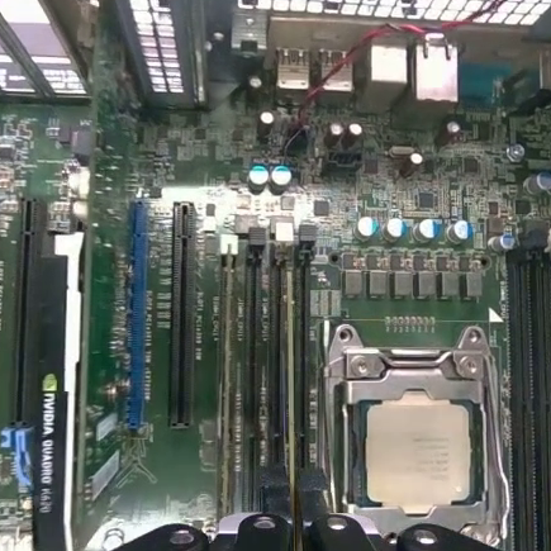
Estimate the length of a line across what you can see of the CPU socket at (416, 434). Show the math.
Actual size ≈ 7.5 cm
Endpoints: (320, 432), (500, 436)
Size in the image = sqrt((500 - 320)^2 + (436 - 432)^2) = 180 px
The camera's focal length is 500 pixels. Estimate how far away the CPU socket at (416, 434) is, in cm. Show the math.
Distance = focal length * actual size / size in the image = 500 * 7.5 / 180 = 20.8 cm
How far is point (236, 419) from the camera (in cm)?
20.3
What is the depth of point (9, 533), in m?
0.192
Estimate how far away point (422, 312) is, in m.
0.214
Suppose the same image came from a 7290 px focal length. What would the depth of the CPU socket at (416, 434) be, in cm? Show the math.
Distance = focal length * actual size / size in the image = 7290 * 7.5 / 180 = 303.8 cm
